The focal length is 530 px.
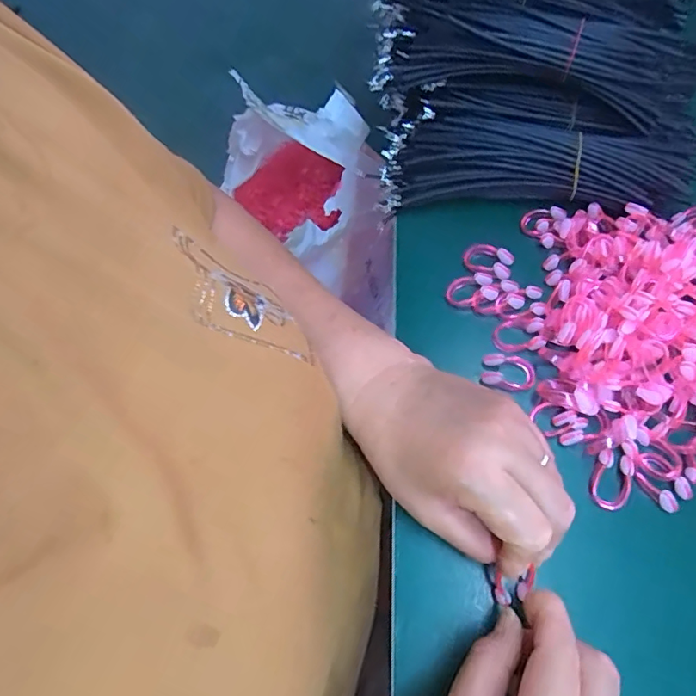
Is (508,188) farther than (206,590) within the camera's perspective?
Yes

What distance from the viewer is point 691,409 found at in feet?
1.071

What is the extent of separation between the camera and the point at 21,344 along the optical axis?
6.62 inches

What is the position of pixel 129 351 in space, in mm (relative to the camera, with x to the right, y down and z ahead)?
(-78, 1, 200)

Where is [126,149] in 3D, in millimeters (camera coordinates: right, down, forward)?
(-103, -94, 254)

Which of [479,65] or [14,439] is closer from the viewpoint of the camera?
[14,439]

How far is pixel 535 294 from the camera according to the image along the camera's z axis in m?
0.361

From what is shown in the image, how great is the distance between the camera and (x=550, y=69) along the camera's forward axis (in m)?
0.365

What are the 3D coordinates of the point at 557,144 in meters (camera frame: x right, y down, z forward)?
(0.154, -0.150, 0.366)

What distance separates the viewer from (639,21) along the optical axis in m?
0.355

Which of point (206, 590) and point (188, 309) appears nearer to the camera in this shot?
point (206, 590)

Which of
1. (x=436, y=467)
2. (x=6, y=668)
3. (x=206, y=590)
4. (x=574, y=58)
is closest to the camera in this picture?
(x=6, y=668)

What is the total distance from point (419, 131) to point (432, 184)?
0.043 meters

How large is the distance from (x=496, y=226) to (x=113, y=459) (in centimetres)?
34.5

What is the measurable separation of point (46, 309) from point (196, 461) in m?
0.076

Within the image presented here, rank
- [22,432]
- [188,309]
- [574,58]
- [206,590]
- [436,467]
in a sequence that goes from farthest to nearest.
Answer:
[574,58] > [436,467] > [188,309] > [206,590] > [22,432]

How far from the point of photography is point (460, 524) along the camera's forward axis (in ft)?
0.931

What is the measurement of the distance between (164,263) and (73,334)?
0.054m

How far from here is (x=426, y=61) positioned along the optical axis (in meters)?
0.376

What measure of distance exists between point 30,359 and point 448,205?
1.056 ft

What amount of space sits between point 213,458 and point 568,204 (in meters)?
0.326

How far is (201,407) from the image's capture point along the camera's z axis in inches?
8.60

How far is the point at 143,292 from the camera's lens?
0.686ft
